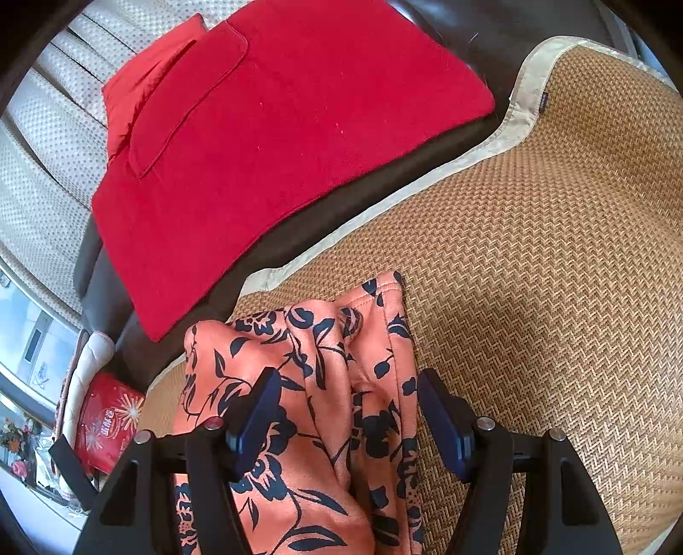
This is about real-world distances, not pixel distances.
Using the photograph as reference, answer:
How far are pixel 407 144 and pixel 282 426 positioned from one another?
0.363 metres

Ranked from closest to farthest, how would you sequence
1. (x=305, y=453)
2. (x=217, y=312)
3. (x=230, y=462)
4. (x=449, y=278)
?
(x=230, y=462), (x=305, y=453), (x=449, y=278), (x=217, y=312)

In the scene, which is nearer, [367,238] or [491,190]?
[491,190]

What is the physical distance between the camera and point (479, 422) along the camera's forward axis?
71mm

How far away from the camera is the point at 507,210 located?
0.655 ft

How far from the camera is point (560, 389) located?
0.105 metres

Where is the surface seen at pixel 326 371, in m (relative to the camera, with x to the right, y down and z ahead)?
(-0.011, 0.044, 0.151)

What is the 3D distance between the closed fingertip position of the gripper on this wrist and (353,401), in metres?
0.027

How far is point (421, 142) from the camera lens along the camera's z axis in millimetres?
312

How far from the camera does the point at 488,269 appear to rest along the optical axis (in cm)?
18.1

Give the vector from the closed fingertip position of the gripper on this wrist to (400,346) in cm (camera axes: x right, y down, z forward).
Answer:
(3.7, -0.3, 4.3)

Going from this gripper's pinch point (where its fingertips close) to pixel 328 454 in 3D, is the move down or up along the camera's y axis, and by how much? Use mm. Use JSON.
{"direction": "down", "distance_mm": 44}

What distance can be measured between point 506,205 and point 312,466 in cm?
25.8

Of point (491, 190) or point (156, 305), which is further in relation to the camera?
point (156, 305)

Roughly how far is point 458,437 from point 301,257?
0.348 metres

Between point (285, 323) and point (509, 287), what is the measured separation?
0.538 feet

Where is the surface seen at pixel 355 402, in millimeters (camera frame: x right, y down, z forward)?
(6, 60, 142)

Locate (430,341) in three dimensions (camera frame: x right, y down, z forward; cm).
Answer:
(6.2, 3.1, 17.9)

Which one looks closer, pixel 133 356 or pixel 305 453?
pixel 305 453

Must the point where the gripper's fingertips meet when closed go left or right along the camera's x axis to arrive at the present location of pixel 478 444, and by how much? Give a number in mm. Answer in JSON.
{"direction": "right", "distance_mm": 41}

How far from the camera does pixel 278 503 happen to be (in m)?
0.102

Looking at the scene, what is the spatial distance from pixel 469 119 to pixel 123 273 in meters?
0.807

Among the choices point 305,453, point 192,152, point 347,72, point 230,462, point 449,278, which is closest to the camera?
point 230,462

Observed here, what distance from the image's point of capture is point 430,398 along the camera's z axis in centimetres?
9.3

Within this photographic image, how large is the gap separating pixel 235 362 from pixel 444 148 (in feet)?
1.212

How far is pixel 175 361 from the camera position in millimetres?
540

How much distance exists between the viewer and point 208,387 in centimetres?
19.0
